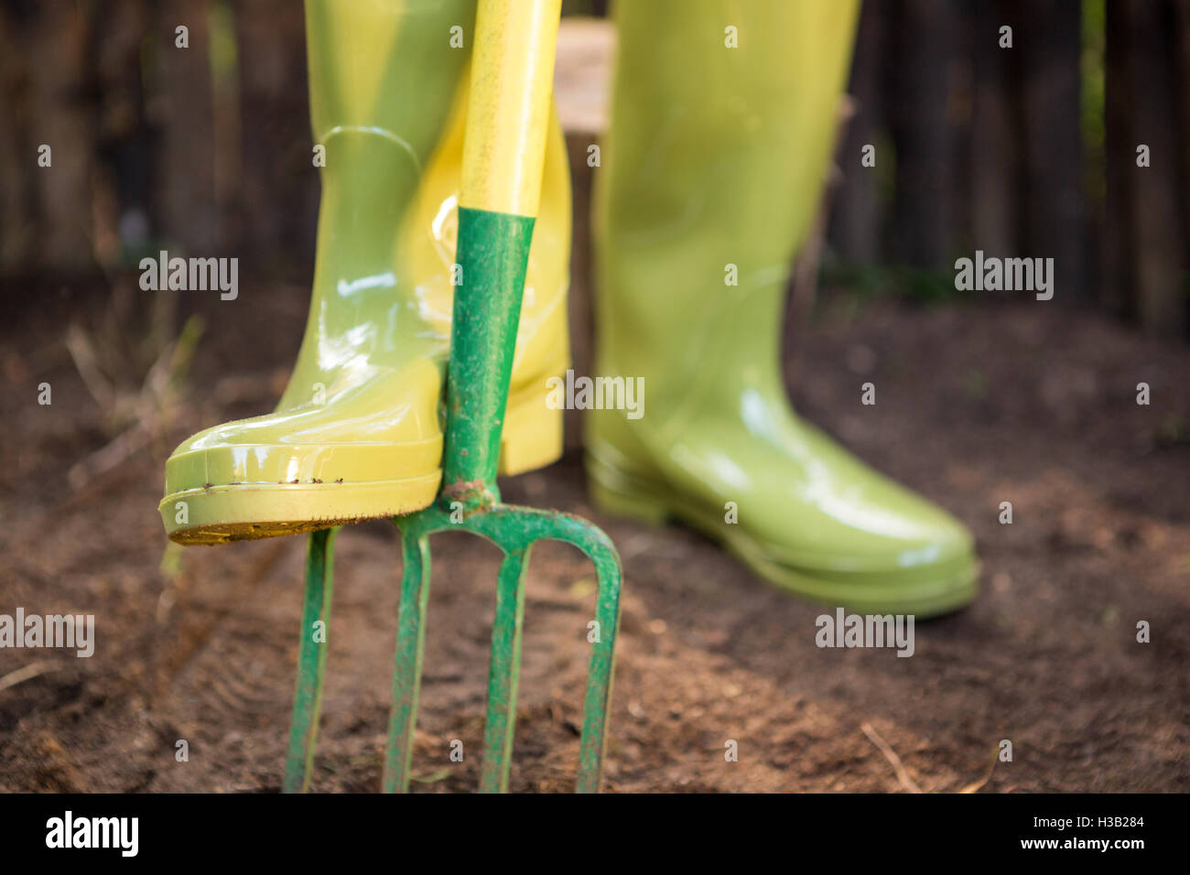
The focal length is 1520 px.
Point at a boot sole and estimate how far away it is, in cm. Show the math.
Pixel: (344, 497)
Endpoints: (169, 533), (562, 436)
Size in the image = sqrt((562 - 169)^2 + (533 - 436)^2) = 405 px
Physical size ≈ 23.3 cm
Depth = focal length * physical size / size in the image = 1520 * 23.3 / 405 = 87.4 cm
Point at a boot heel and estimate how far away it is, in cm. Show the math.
Pixel: (530, 435)
Endpoints: (519, 473), (542, 394)
Size in the image = sqrt((542 - 519)^2 + (473 - 394)^2) = 82 px
Physical size ≈ 5.6 cm
Depth = focal length * physical size / size in the image = 1520 * 5.6 / 82 = 103.8 cm
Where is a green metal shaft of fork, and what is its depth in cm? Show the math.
Pixel: (483, 351)
Endpoints: (467, 505), (498, 214)
Size in the image = sqrt((498 - 467)^2 + (505 - 214)^2) = 293 px
Physical size ≈ 18.0 cm
Depth = focal length * physical size / size in the image = 1520 * 18.0 / 293 = 93.4 cm
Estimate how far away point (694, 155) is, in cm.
126.3
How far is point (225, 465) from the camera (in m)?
0.851
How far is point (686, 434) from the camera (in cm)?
133.2
